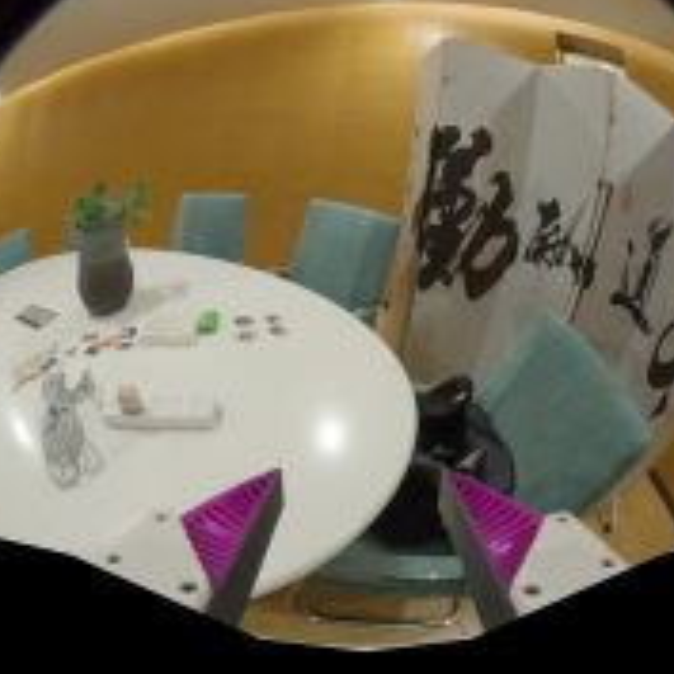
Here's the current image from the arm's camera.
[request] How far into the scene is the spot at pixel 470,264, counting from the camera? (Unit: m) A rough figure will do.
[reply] The spot at pixel 470,264 sits about 1.38 m away.
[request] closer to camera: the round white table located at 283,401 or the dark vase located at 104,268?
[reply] Should be the round white table.
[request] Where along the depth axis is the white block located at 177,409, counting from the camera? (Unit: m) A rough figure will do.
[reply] It's roughly 0.52 m from the lens.
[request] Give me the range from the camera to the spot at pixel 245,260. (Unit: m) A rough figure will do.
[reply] The spot at pixel 245,260 sits about 3.00 m away.
